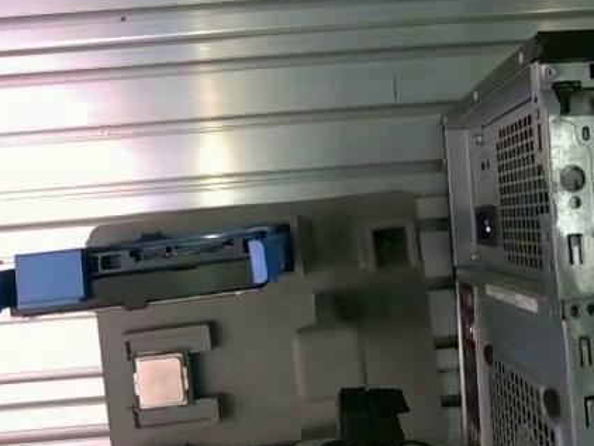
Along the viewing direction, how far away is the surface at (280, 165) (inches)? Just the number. 15.0
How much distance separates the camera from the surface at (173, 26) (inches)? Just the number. 15.2
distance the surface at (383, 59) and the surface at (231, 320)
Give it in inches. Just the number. 8.0
